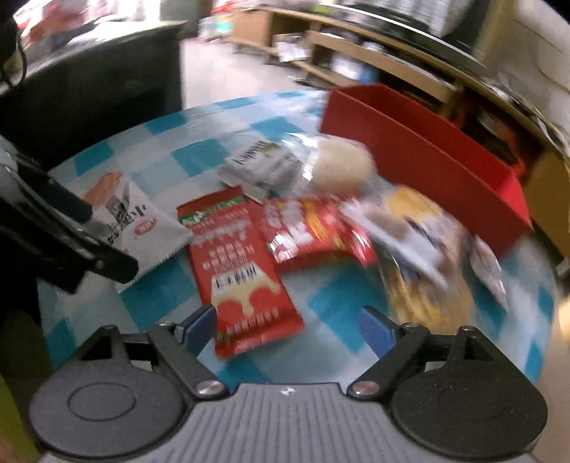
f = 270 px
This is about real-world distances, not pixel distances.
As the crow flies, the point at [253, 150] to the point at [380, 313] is 211 mm.
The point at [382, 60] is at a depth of 775 mm.
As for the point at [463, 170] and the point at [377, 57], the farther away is the point at [377, 57].
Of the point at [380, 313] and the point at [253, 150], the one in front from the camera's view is the point at [380, 313].
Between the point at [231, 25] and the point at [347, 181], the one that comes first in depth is the point at [347, 181].
